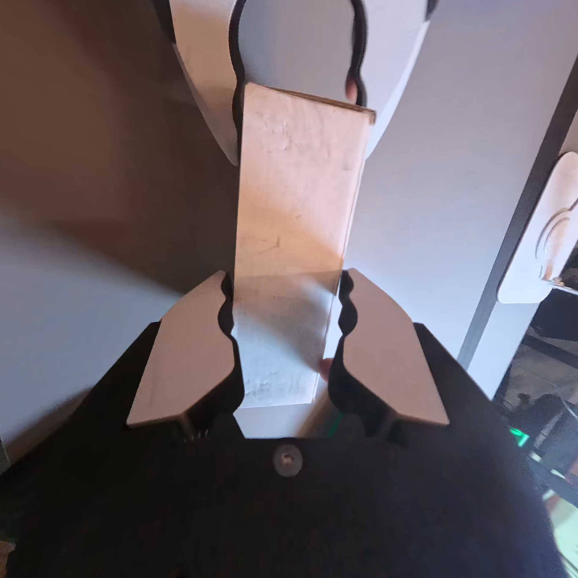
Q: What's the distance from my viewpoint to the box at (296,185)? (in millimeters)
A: 105 millimeters
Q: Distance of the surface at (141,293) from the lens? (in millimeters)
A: 197 millimeters
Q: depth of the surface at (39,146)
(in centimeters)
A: 14.7 centimeters
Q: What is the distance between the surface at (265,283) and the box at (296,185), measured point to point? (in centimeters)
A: 4.6 centimeters
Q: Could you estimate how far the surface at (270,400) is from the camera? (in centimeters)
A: 14.3 centimeters
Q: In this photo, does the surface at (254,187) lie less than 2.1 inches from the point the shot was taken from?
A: no
